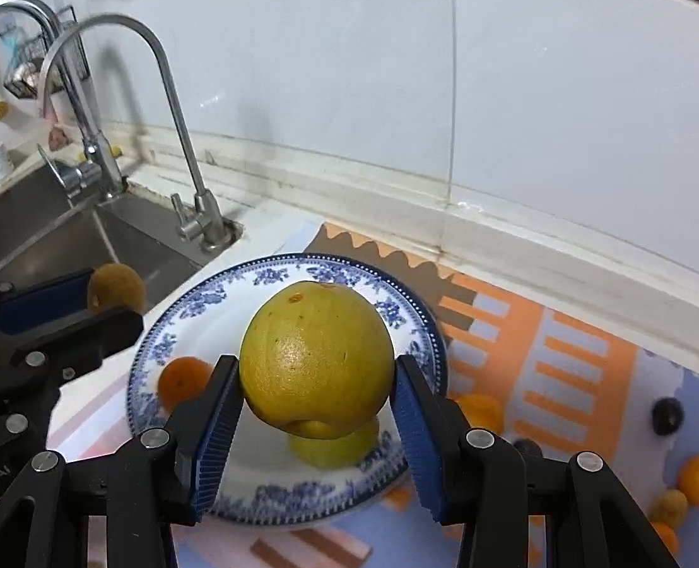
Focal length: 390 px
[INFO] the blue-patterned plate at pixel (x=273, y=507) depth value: 18 cm
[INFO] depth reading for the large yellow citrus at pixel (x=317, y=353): 10 cm
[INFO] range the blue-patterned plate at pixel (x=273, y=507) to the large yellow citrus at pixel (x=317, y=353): 13 cm
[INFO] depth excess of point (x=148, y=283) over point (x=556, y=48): 17 cm
